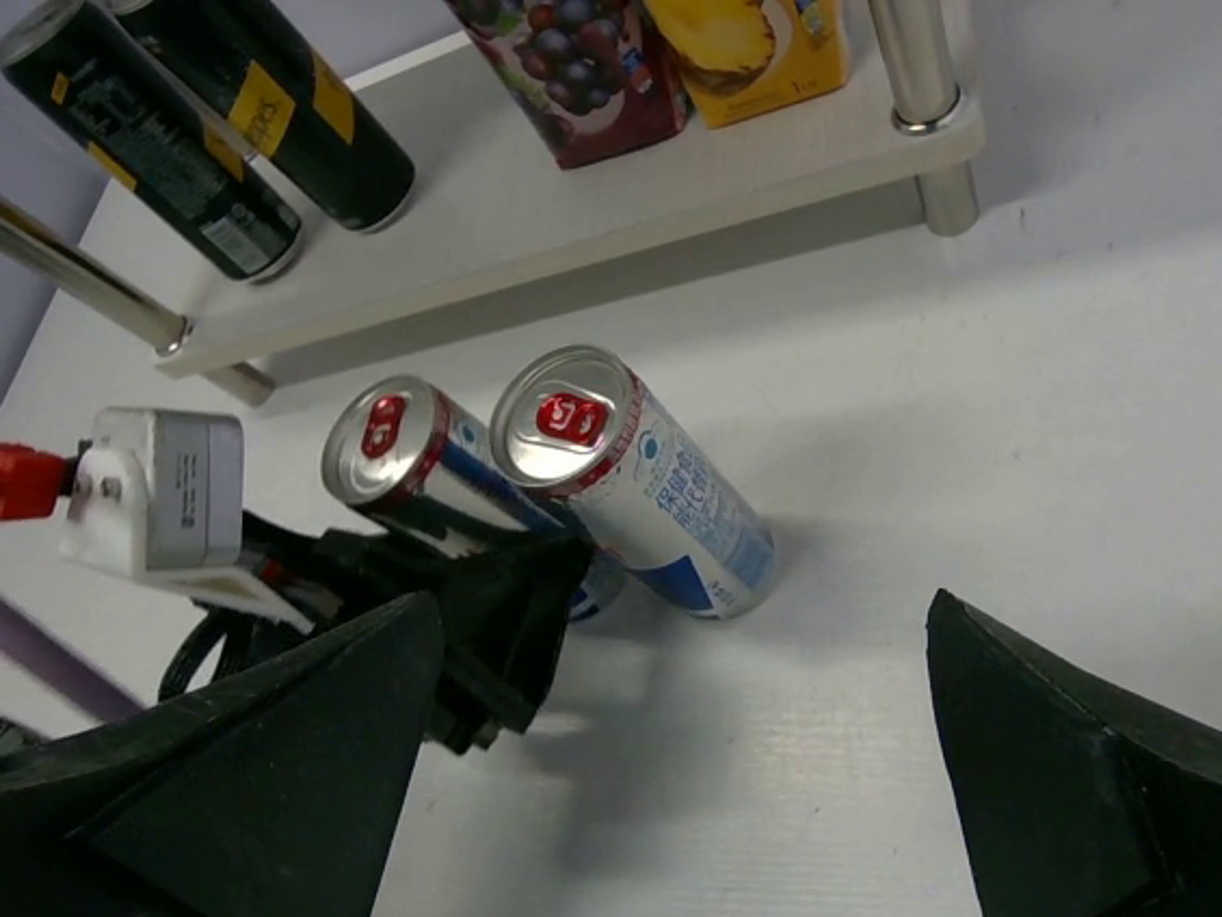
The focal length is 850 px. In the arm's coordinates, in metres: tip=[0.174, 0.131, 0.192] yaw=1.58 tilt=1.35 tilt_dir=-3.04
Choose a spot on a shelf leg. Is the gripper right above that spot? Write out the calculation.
Shelf leg: at (911, 81)
Going straight down, the gripper lands at: (912, 777)
Gap right in the picture ~ 0.044 m
Gap up in the picture ~ 0.246 m
Picture right, in the arm's axes = (cos(yaw), sin(yaw)) = (cos(1.58), sin(1.58)) = (-0.009, 1.000)
Picture up, in the arm's axes = (-sin(yaw), cos(yaw)) = (-1.000, -0.009)
Move = gap right * picture right + gap up * picture up = 0.044 * (-0.009, 1.000) + 0.246 * (-1.000, -0.009) = (-0.246, 0.042) m
Target = tip + move = (0.174, 0.131) + (-0.246, 0.042) = (-0.072, 0.173) m
Length of the move = sqrt((-0.246)**2 + 0.042**2) = 0.250 m
Lined up (within 0.02 m)? 0.250 >= 0.02, so no
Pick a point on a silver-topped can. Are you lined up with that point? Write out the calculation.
Silver-topped can: at (585, 437)
Going straight down, the gripper lands at: (912, 777)
Gap right in the picture ~ -0.062 m
Gap up in the picture ~ 0.085 m
Picture right, in the arm's axes = (cos(yaw), sin(yaw)) = (cos(1.58), sin(1.58)) = (-0.009, 1.000)
Picture up, in the arm's axes = (-sin(yaw), cos(yaw)) = (-1.000, -0.009)
Move = gap right * picture right + gap up * picture up = -0.062 * (-0.009, 1.000) + 0.085 * (-1.000, -0.009) = (-0.084, -0.063) m
Target = tip + move = (0.174, 0.131) + (-0.084, -0.063) = (0.090, 0.068) m
Length of the move = sqrt((-0.084)**2 + (-0.063)**2) = 0.105 m
Lined up (within 0.02 m)? 0.105 >= 0.02, so no
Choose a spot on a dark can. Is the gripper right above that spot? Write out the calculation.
Dark can: at (238, 52)
Going straight down, the gripper lands at: (912, 777)
Gap right in the picture ~ -0.234 m
Gap up in the picture ~ 0.305 m
Picture right, in the arm's axes = (cos(yaw), sin(yaw)) = (cos(1.58), sin(1.58)) = (-0.009, 1.000)
Picture up, in the arm's axes = (-sin(yaw), cos(yaw)) = (-1.000, -0.009)
Move = gap right * picture right + gap up * picture up = -0.234 * (-0.009, 1.000) + 0.305 * (-1.000, -0.009) = (-0.303, -0.237) m
Target = tip + move = (0.174, 0.131) + (-0.303, -0.237) = (-0.129, -0.106) m
Length of the move = sqrt((-0.303)**2 + (-0.237)**2) = 0.385 m
Lined up (within 0.02 m)? 0.385 >= 0.02, so no
